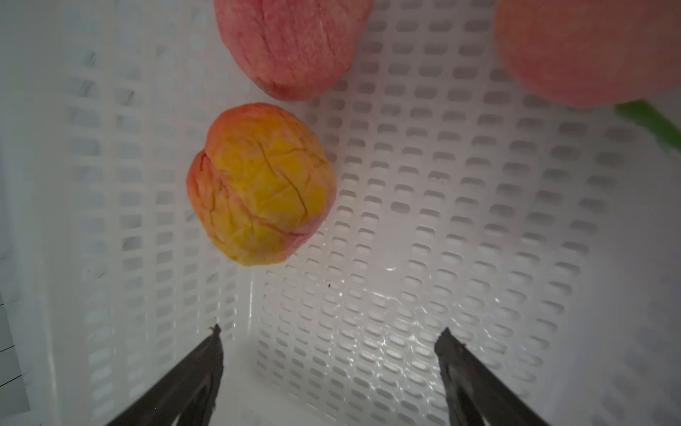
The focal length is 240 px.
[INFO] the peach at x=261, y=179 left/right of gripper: left
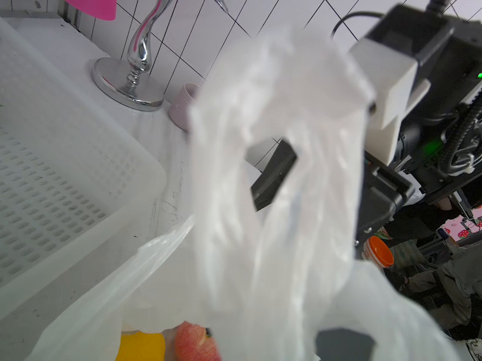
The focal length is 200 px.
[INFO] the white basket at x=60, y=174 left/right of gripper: left
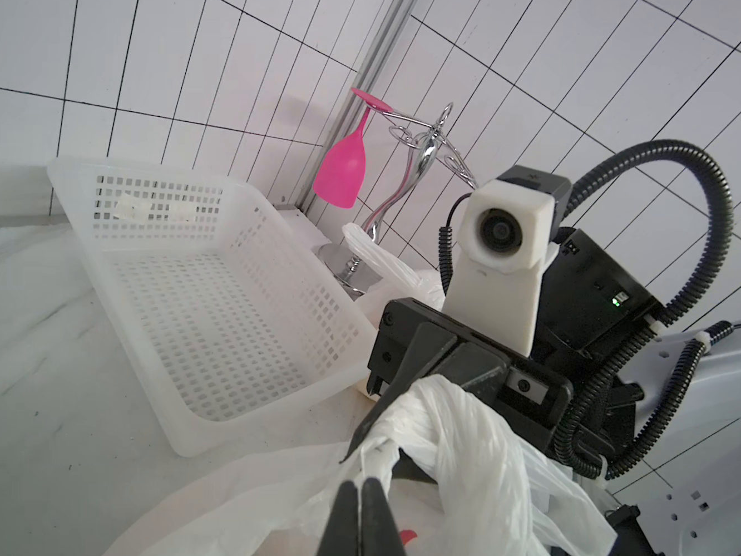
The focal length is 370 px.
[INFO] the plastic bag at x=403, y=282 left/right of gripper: right
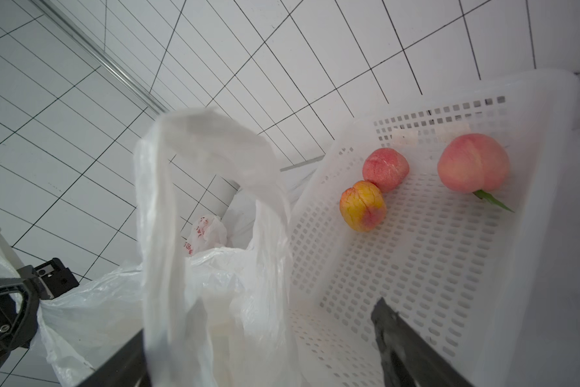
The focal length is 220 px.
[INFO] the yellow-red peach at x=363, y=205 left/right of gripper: right
